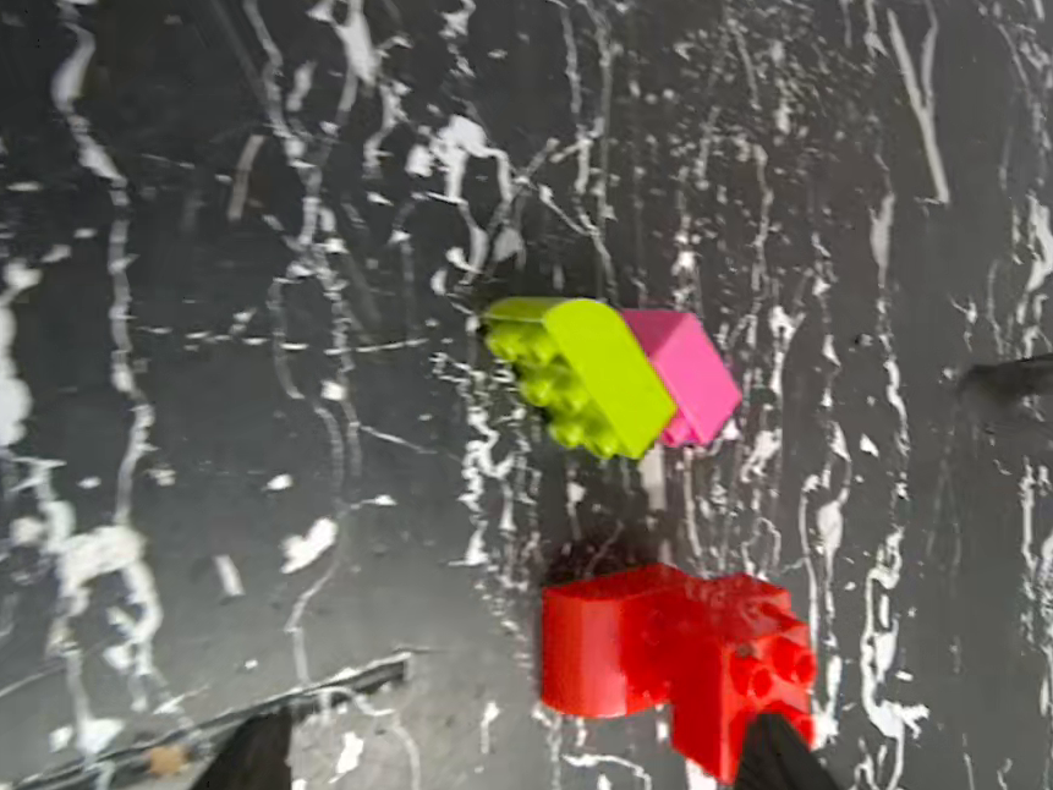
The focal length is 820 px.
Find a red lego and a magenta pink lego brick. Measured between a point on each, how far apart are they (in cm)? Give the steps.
Red lego: pixel (657, 636), depth ~ 23.2 cm
Magenta pink lego brick: pixel (681, 351), depth ~ 22.8 cm
Offset in the image plane ~ 7.6 cm
Depth offset = 23.2 - 22.8 = 0.4 cm
Distance = sqrt(offset in the image plane**2 + depth offset**2) = sqrt(7.6**2 + 0.4**2) = 7.6 cm
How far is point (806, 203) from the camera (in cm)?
30.4
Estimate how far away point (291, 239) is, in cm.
20.2
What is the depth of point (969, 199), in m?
0.363
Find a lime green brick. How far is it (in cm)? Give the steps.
Pixel: (566, 340)
Opposite edges: (532, 297), (638, 456)
Size in pixels = sqrt((638 - 532)**2 + (456 - 297)**2) = 191 px
Actual size ~ 4.9 cm
Depth = focal length * actual size / size in pixels = 820 * 4.9 / 191 = 21.0 cm
